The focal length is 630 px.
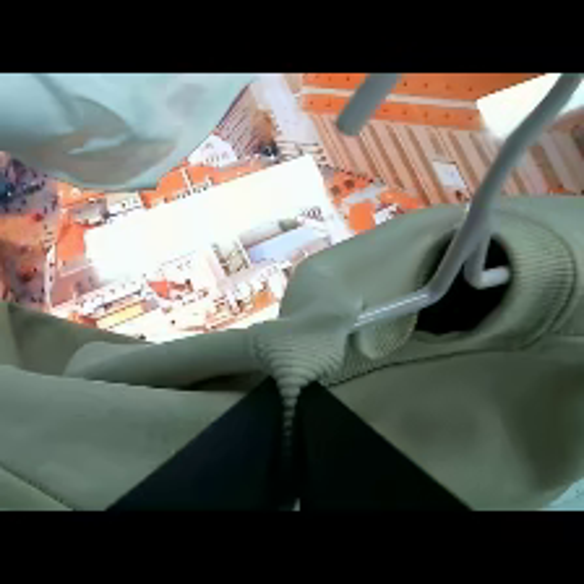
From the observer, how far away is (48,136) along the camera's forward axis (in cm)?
56.0

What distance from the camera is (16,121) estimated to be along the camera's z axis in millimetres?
544

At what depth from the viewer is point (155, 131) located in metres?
0.591

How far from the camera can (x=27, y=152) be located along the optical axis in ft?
1.879

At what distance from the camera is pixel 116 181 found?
2.003ft

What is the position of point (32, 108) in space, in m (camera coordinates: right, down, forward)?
(-0.207, -0.168, 0.541)

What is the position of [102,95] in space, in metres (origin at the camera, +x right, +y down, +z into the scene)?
(-0.149, -0.183, 0.552)

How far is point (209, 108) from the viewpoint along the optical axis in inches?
24.63

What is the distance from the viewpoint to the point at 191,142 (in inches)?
24.57

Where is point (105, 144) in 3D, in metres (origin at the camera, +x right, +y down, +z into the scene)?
(-0.154, -0.145, 0.577)

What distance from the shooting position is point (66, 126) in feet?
1.827

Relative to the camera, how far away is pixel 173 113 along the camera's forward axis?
603 millimetres
